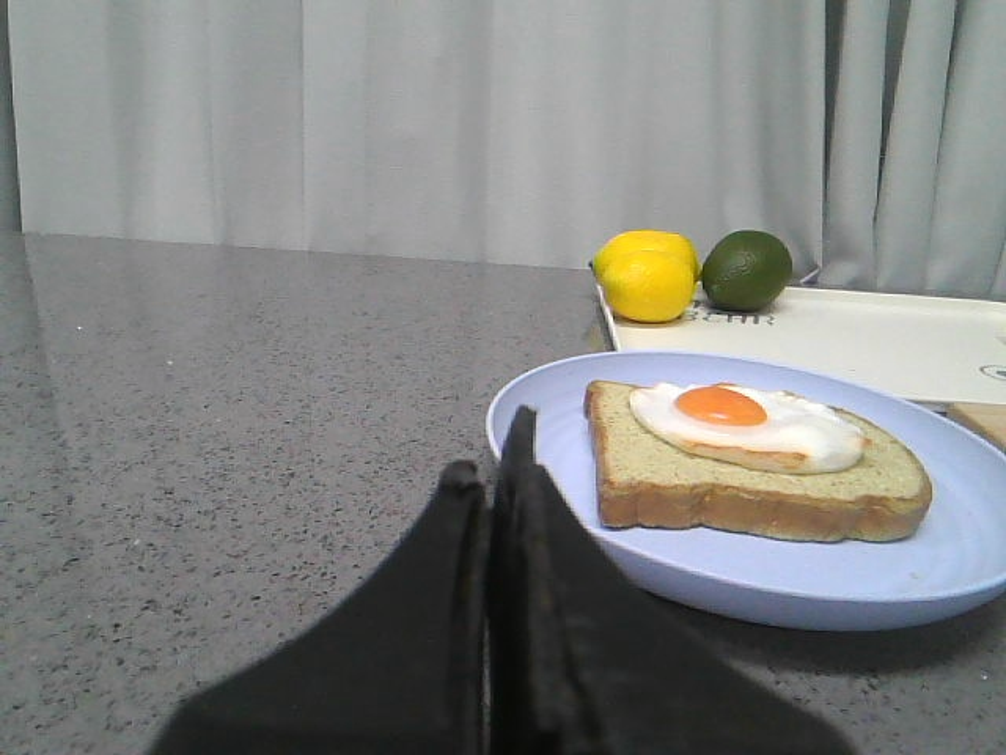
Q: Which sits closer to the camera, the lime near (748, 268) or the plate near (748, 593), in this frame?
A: the plate
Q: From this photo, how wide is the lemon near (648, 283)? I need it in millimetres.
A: approx. 71 millimeters
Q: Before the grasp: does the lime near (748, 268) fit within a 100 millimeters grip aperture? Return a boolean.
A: true
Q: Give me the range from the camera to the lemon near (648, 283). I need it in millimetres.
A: approx. 576 millimeters
